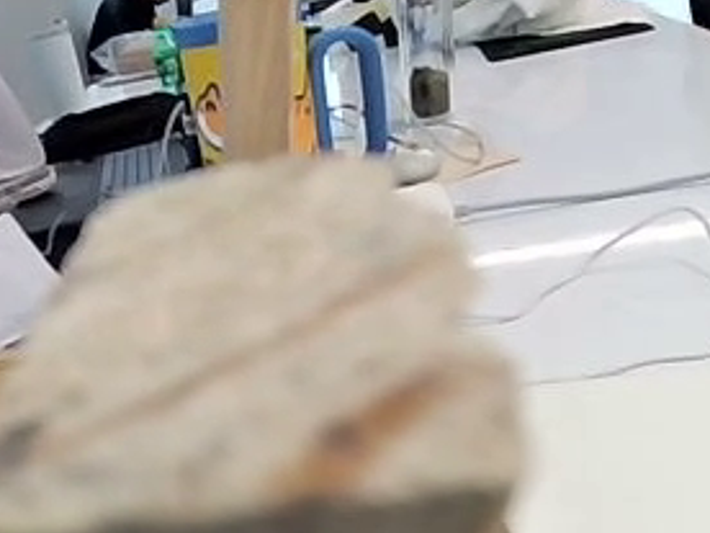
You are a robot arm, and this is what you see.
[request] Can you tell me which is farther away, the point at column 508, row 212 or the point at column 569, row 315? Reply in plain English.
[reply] Out of the point at column 508, row 212 and the point at column 569, row 315, the one further from the camera is the point at column 508, row 212.
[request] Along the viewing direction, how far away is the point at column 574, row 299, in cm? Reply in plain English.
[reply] From the viewpoint of this photo, the point at column 574, row 299 is 55.9 centimeters away.
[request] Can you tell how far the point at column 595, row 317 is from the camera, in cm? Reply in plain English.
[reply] In camera coordinates, the point at column 595, row 317 has a depth of 53.1 centimeters.
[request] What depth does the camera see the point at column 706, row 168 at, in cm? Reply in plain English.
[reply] The distance between the camera and the point at column 706, row 168 comes out to 74.8 centimeters.
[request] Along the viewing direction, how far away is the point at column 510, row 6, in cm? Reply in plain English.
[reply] By my estimate, the point at column 510, row 6 is 143.7 centimeters from the camera.
